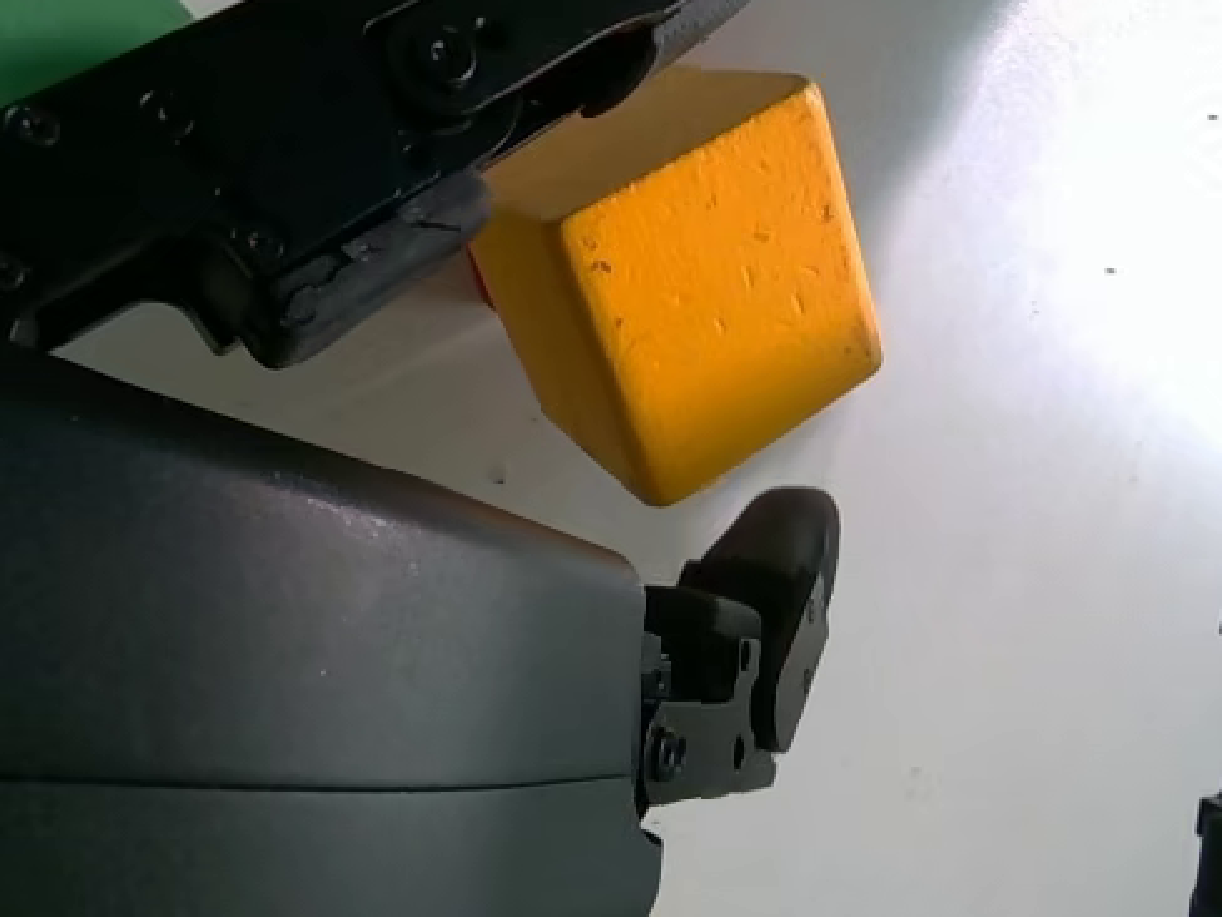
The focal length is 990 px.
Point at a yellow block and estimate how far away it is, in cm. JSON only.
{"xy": [672, 266], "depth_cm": 13.5}
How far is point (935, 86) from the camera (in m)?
0.259
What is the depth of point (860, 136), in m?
0.255
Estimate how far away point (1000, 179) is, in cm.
27.7
